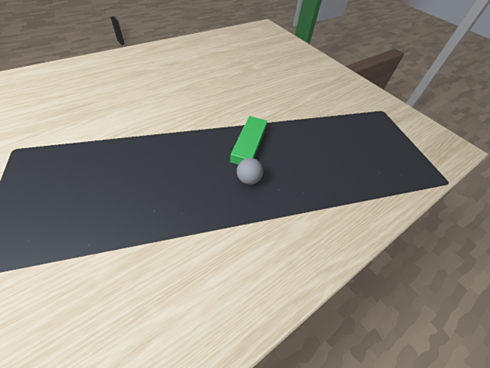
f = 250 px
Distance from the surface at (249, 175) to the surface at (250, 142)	82 millimetres
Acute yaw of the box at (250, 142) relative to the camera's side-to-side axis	73°
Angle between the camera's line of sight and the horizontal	52°
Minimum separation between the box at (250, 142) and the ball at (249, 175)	4 millimetres
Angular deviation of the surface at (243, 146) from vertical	90°
